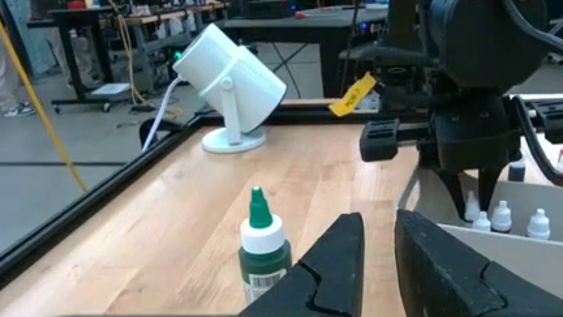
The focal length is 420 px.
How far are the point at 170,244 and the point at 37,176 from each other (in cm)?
244.6

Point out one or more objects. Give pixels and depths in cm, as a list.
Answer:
- green cap (259, 213): 26.5 cm

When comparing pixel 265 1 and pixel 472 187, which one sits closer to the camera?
pixel 472 187

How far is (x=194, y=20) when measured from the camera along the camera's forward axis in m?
3.613

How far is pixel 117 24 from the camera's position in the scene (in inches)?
122.35

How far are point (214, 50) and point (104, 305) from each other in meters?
0.352

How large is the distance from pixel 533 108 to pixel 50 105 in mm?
3940

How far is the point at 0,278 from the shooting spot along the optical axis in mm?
380

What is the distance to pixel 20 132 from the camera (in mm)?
3271

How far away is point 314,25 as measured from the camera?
91.7 centimetres

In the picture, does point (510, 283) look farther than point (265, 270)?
No

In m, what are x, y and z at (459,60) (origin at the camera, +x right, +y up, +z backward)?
(0.102, 0.056, -0.229)

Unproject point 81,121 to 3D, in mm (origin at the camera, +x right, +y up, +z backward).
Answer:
(-1436, 268, -3254)

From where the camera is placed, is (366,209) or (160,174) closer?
(366,209)

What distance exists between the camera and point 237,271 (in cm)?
36.2

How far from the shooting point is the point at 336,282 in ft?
0.221

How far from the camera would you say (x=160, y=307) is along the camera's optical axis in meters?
0.335

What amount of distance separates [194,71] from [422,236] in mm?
539
